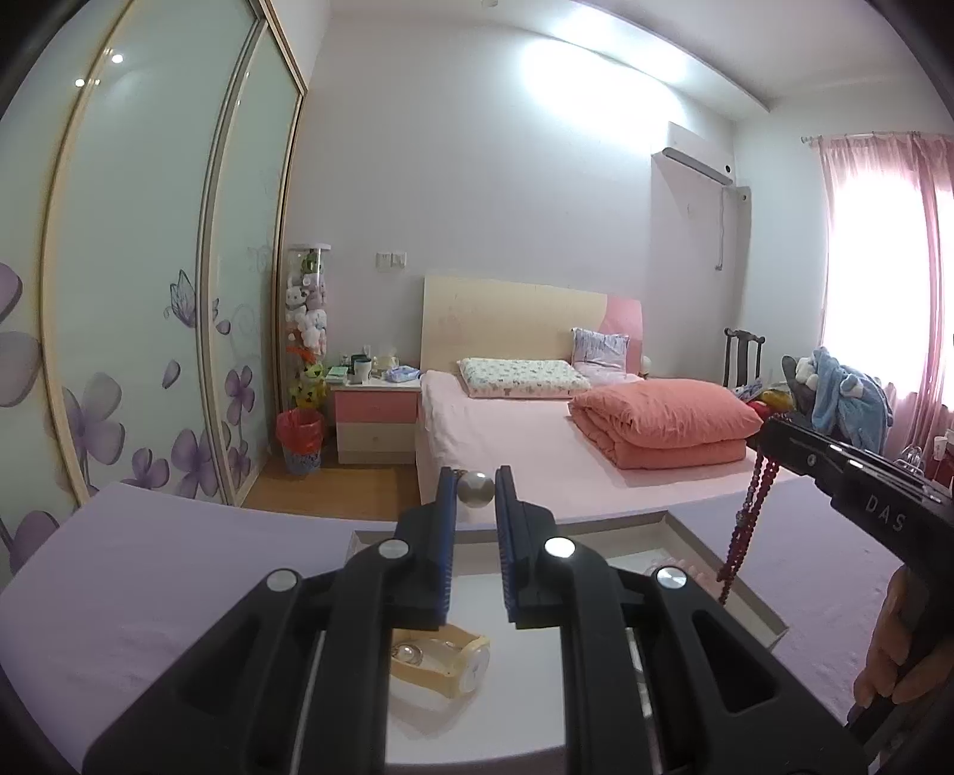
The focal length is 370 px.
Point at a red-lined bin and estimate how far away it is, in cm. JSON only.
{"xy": [300, 438], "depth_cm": 166.6}
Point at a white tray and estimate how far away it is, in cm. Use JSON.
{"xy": [753, 607], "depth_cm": 20.3}
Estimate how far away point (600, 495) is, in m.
1.016
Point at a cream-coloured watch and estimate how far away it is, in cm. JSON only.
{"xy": [445, 659], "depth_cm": 18.6}
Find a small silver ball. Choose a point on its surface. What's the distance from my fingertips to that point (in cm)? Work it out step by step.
Where the fingertips would meet: pixel (475, 484), depth ≈ 13.1 cm
Small silver ball: pixel (476, 489), depth ≈ 12.7 cm
Ahead = object depth - fingertip depth = 12.7 - 13.1 = -0.4 cm
Right of the fingertips ≈ 0.0 cm
Down from the fingertips ≈ 0.1 cm
Total distance = √(ahead² + right² + down²) = √((-0.4)² + 0.0² + 0.1²) = 0.4 cm
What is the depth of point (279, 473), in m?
1.693
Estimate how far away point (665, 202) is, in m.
2.206
